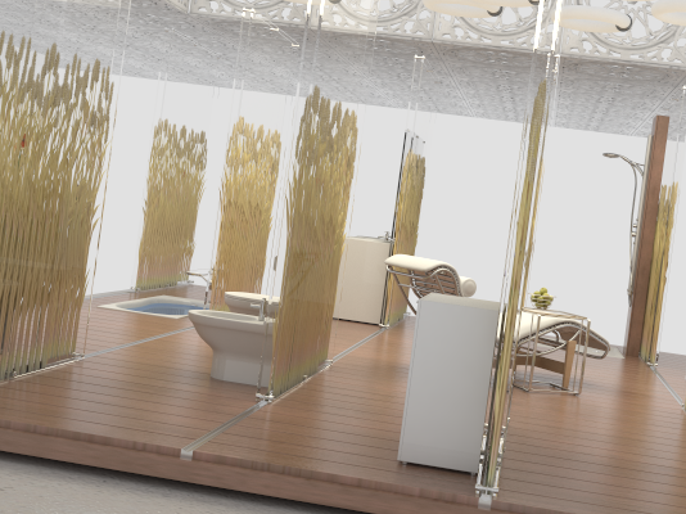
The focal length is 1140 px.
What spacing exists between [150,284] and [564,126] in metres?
8.42

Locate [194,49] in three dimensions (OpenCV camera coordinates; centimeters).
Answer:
(-155, -217, 1188)

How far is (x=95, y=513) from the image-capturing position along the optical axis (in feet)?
14.2

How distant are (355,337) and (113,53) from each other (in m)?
3.99

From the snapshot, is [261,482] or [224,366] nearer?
[261,482]

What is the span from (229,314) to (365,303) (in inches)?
164

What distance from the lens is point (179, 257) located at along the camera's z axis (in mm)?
12367

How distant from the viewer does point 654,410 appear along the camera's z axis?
769cm

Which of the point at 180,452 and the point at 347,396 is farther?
the point at 347,396

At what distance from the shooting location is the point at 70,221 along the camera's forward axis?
629 centimetres

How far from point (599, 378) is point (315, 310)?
10.2 feet

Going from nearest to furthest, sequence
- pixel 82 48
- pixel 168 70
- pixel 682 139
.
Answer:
pixel 82 48
pixel 682 139
pixel 168 70

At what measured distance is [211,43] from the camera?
13350 millimetres

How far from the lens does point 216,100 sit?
1289 centimetres

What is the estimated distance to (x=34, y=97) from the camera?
5.64 meters

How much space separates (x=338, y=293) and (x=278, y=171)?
3.40 meters

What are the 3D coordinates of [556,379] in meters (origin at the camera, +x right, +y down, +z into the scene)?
(1.63, 0.93, 8.67)

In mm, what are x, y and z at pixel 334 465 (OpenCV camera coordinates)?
(-34, 880, 4859)

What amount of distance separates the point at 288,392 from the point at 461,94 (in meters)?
9.26

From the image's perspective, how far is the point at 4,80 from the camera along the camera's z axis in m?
5.32

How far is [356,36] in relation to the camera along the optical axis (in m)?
7.08

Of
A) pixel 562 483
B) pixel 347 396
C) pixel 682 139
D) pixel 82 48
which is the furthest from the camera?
pixel 682 139
